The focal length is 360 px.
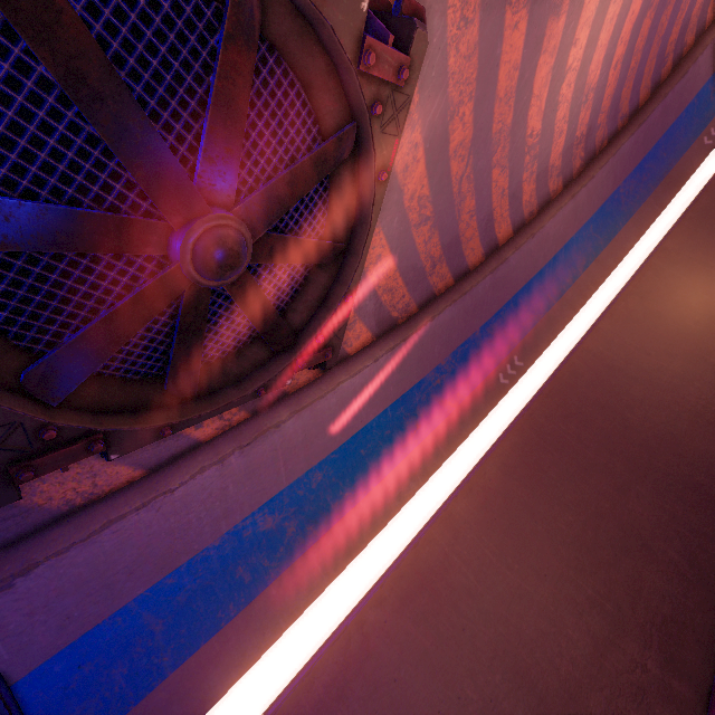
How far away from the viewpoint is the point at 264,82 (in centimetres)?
401

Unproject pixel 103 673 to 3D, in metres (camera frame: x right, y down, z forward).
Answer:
(-4.10, 5.09, 5.76)

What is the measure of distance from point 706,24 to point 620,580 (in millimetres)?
22714

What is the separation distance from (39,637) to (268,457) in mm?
4081

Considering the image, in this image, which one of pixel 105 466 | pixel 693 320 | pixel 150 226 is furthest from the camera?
pixel 693 320

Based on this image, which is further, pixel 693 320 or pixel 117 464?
pixel 693 320

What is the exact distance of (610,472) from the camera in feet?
35.6

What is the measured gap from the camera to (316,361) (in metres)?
6.82

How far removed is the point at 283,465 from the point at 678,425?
1279cm

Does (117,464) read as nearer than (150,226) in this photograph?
No

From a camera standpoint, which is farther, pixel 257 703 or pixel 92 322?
pixel 257 703

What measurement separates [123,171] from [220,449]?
4.92 metres

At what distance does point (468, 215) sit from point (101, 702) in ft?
42.4

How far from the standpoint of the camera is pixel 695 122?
1672 cm

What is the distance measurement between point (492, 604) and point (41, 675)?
335 inches

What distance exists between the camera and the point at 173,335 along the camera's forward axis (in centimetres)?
500

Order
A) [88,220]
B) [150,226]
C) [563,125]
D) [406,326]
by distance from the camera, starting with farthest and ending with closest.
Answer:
[563,125]
[406,326]
[150,226]
[88,220]

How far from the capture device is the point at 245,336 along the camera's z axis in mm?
6098

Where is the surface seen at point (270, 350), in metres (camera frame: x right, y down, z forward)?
(-1.56, -0.13, 6.42)

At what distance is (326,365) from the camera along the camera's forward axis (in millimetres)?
7281

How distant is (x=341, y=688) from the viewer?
6988 millimetres

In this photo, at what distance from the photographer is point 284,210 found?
4.61m

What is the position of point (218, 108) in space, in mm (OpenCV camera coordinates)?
(-1396, -2495, 3588)
